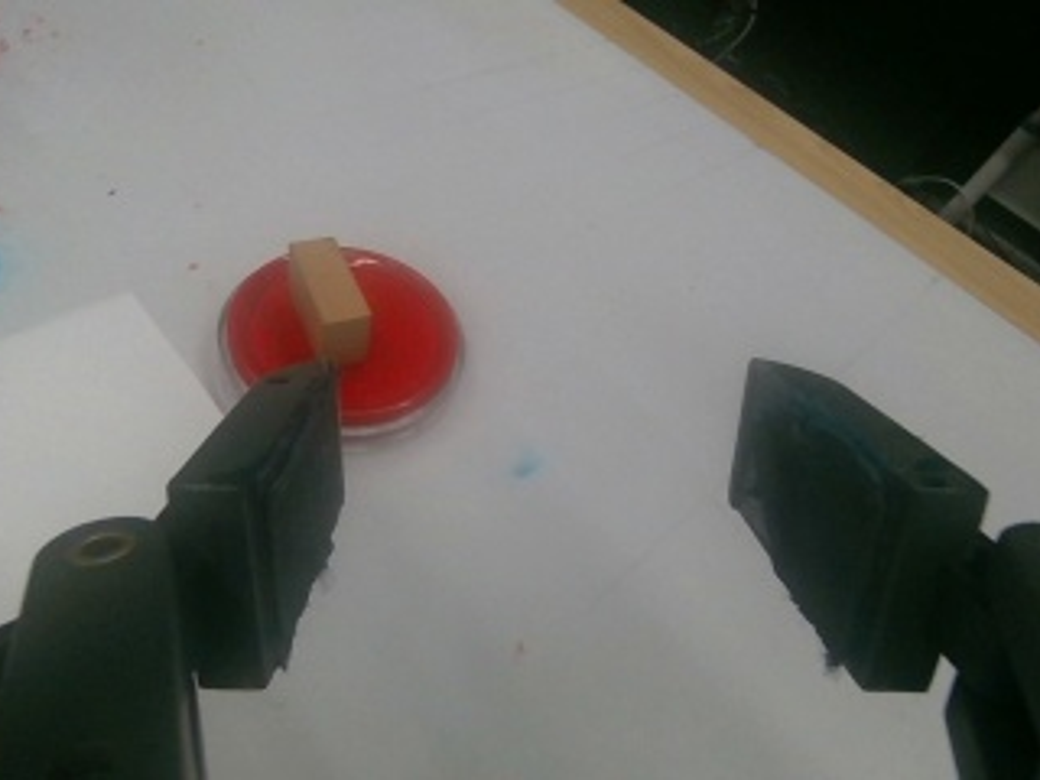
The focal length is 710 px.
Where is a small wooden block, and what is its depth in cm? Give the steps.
Pixel: (329, 300)
Edges: (307, 241), (353, 363)
Size in pixels = √((353 - 307)² + (363 - 241)²) = 130 px
True size ≈ 4.1 cm
Depth = focal length × true size / size in pixels = 710 × 4.1 / 130 = 22.4 cm
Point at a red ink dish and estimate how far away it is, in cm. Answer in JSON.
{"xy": [394, 385], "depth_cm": 22.5}
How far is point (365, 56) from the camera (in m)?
0.370
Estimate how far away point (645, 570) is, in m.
0.220
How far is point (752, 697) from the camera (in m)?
0.203
